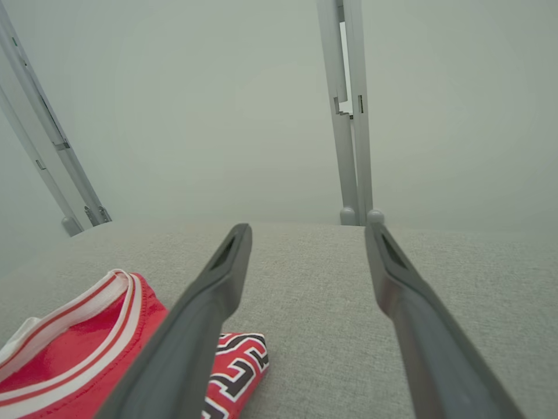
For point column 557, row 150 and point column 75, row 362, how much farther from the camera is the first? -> approximately 228 millimetres
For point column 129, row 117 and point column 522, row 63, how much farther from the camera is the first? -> approximately 460 millimetres
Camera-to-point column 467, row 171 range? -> approximately 534 millimetres
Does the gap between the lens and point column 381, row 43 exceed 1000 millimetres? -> no
